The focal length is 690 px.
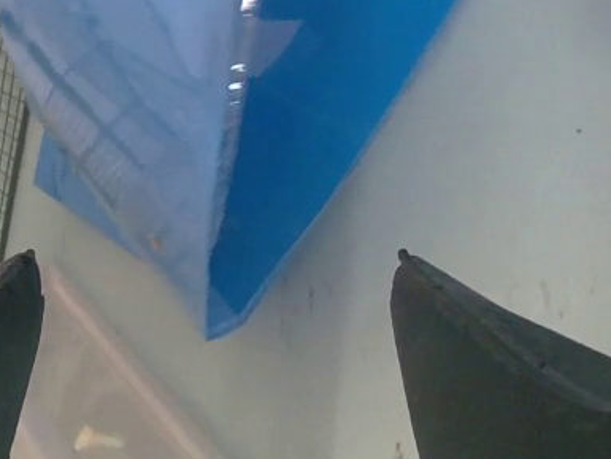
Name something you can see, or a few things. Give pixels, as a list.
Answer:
- blue folder [181, 46]

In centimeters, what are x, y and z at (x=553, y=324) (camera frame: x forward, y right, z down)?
(21.4, 7.2, 2.8)

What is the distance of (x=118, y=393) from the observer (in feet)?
1.171

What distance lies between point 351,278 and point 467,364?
0.501 feet

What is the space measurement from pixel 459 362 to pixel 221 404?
21.3 cm

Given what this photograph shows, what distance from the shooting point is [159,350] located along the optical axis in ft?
1.105

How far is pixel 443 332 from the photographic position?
11.8 centimetres

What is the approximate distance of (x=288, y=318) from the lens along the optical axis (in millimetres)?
281

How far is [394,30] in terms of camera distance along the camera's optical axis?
24.2 cm

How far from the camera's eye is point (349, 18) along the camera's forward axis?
25.3 cm

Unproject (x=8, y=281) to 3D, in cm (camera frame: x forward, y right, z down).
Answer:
(11.9, -5.4, 1.0)

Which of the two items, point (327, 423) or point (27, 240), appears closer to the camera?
point (327, 423)

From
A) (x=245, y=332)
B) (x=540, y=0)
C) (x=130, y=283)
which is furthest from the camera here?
(x=130, y=283)

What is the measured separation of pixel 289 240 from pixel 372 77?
0.236 feet

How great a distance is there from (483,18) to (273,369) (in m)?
0.157

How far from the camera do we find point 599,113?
203 millimetres

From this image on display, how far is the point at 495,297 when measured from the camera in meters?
0.225

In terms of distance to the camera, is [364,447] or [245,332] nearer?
[364,447]
